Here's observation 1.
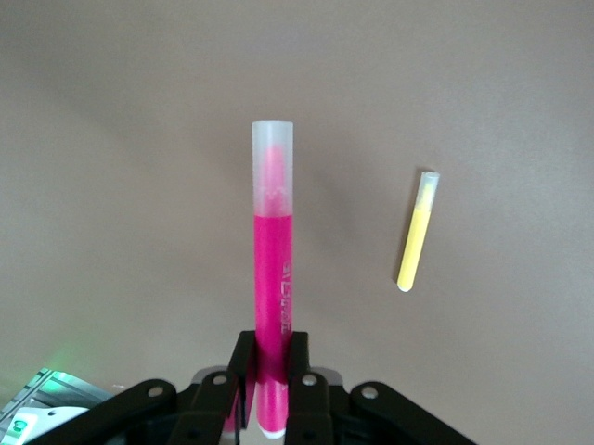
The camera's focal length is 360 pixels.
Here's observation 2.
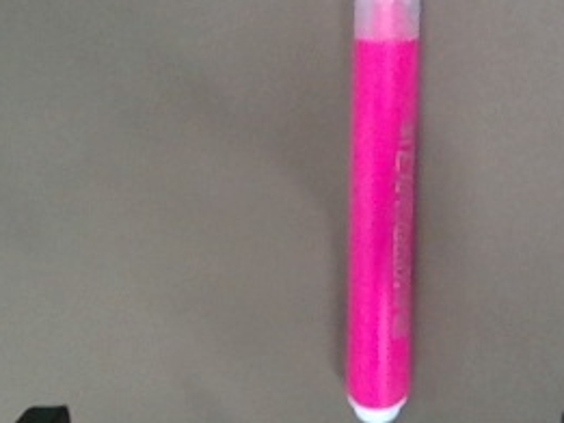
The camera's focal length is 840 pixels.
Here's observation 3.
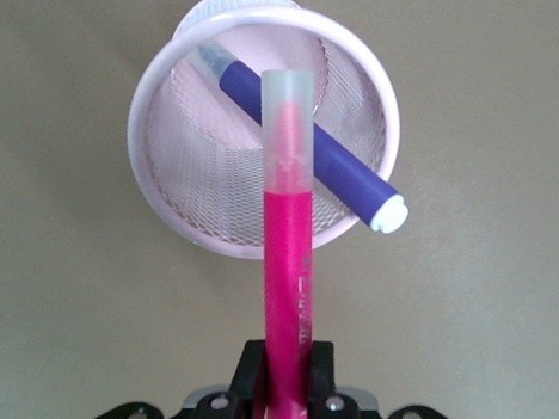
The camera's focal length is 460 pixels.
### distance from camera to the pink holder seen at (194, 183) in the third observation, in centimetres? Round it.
19cm

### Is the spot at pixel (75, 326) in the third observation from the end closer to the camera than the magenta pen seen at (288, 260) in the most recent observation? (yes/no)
no

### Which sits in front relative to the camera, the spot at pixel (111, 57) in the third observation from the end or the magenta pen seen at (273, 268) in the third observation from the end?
the magenta pen seen at (273, 268) in the third observation from the end

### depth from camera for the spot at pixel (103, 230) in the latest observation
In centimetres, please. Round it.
27cm

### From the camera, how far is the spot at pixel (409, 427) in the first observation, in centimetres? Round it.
9cm

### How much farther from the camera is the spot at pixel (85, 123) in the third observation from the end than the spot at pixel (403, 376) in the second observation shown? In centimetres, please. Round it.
8cm

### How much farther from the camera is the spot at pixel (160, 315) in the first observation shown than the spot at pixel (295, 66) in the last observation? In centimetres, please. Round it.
17cm

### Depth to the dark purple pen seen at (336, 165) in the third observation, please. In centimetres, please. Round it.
15cm

